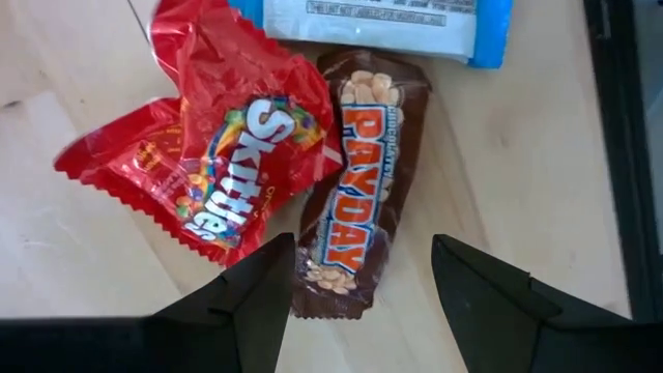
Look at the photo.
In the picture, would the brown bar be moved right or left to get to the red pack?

Left

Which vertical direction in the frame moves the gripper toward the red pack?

Up

